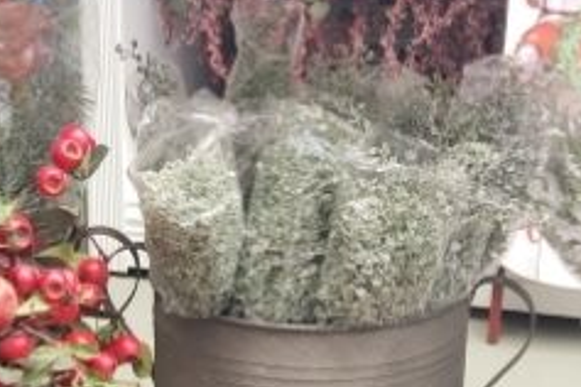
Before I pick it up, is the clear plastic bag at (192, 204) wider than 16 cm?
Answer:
No.
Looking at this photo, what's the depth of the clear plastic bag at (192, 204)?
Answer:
It's roughly 180.9 cm from the lens.
